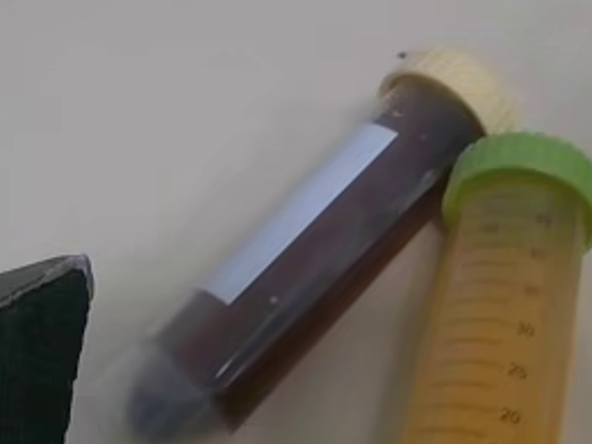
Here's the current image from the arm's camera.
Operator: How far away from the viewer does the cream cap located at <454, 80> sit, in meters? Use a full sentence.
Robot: The cream cap located at <454, 80> is at a depth of 0.207m.
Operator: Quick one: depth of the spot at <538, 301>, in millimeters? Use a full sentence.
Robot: The range from the camera to the spot at <538, 301> is 169mm.
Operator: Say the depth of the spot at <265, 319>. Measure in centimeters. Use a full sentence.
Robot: Looking through the camera, the spot at <265, 319> is about 18.0cm away.
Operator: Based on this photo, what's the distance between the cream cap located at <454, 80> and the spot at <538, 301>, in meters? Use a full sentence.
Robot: The actual distance between the cream cap located at <454, 80> and the spot at <538, 301> is close to 0.061m.
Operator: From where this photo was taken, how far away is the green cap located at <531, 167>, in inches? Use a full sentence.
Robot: The estimated depth of the green cap located at <531, 167> from the camera is 7.2in.
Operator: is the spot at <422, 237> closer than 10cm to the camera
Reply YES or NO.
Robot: NO
